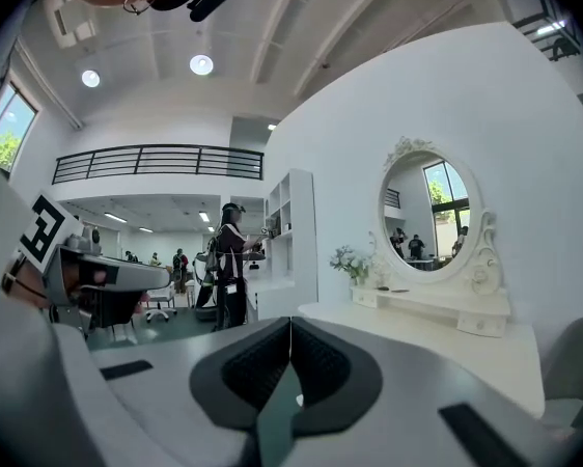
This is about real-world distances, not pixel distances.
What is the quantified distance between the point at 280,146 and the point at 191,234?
4365mm

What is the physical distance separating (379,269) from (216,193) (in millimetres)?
3323

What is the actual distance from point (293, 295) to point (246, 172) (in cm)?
310.9

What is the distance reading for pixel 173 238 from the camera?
4684mm

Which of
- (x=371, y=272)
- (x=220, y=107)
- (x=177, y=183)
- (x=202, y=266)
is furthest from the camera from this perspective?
(x=220, y=107)

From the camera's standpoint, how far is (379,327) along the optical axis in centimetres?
50.5

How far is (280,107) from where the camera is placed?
4.088m

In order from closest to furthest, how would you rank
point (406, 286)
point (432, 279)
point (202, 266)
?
1. point (432, 279)
2. point (406, 286)
3. point (202, 266)

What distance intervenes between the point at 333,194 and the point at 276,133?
240.4 cm

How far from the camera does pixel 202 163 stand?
313.5cm

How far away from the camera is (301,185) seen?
152.8 centimetres

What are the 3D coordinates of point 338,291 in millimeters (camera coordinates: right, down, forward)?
(368, 446, 1144)

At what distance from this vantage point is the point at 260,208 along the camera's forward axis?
387.3cm

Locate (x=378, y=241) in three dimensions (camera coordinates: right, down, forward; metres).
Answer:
(0.491, 0.041, 0.822)

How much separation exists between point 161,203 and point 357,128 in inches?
165.71

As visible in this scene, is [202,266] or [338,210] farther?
[202,266]

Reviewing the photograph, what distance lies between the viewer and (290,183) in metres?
1.495

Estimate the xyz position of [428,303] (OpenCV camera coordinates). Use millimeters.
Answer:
(536, 267, 460)

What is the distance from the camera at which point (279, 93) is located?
4010 millimetres

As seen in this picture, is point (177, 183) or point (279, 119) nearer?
point (177, 183)

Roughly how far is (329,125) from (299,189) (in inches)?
26.79

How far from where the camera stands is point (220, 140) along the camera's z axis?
11.219 feet
